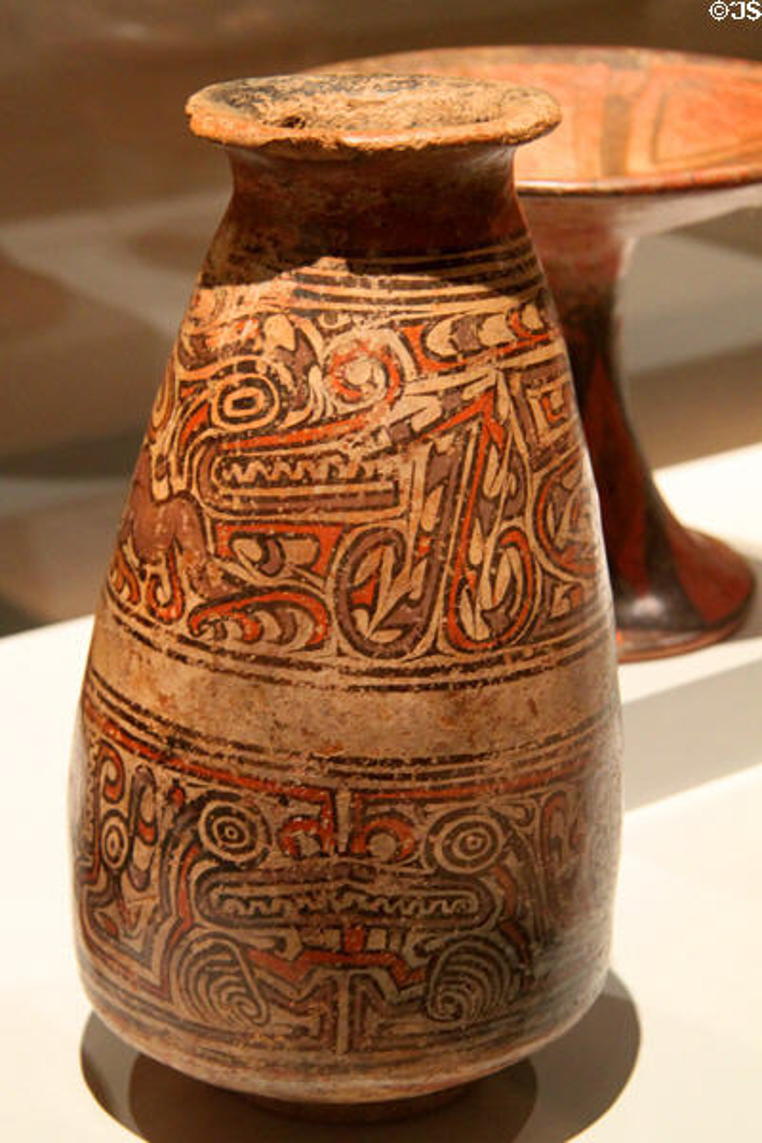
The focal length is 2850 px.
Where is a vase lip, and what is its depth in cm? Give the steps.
Position in the image: (368, 115)
Edge pixels: (189, 115), (559, 111)
Span in pixels = √((559 - 189)² + (115 - 111)²) = 370 px
True span ≈ 9.2 cm
Distance = focal length · true span / span in pixels = 2850 · 9.2 / 370 = 70.9 cm
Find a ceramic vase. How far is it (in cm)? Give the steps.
Position in the image: (353, 625)
Edge pixels: (330, 1113), (383, 77)
Span in pixels = √((383 - 330)² + (1113 - 77)²) = 1037 px
True span ≈ 25.7 cm
Distance = focal length · true span / span in pixels = 2850 · 25.7 / 1037 = 70.6 cm
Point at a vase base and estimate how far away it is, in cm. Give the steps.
Position in the image: (360, 1107)
Edge pixels: (246, 1098), (469, 1086)
Span in pixels = √((469 - 246)² + (1098 - 1086)²) = 223 px
True span ≈ 6.1 cm
Distance = focal length · true span / span in pixels = 2850 · 6.1 / 223 = 78.0 cm
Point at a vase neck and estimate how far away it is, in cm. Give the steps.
Position in the image: (376, 202)
Edge pixels: (231, 206), (513, 199)
Span in pixels = √((513 - 231)² + (206 - 199)²) = 282 px
True span ≈ 6.8 cm
Distance = focal length · true span / span in pixels = 2850 · 6.8 / 282 = 68.7 cm
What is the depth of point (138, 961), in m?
0.734
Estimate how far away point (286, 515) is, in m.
0.691
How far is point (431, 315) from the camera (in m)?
0.691
